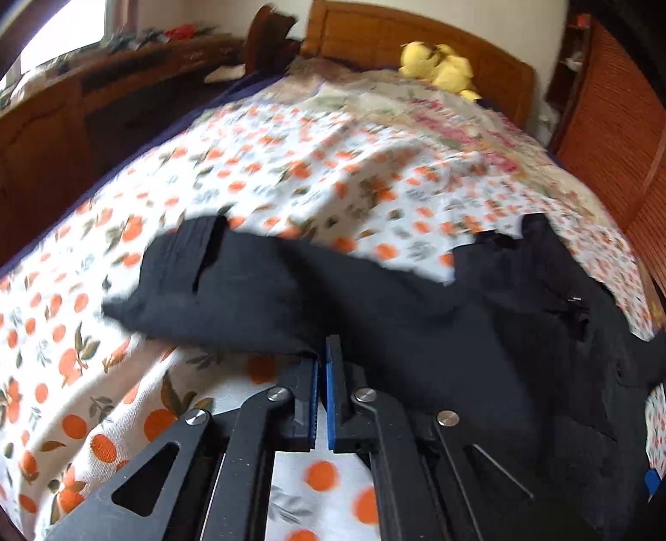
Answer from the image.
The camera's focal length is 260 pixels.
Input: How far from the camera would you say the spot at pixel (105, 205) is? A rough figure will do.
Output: 23 cm
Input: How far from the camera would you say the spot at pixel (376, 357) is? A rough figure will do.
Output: 15 cm
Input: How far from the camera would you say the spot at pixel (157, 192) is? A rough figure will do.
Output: 26 cm
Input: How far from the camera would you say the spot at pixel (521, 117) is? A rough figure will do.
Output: 112 cm
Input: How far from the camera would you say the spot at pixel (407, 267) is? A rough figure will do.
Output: 23 cm
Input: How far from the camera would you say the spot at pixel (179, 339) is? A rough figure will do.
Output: 13 cm
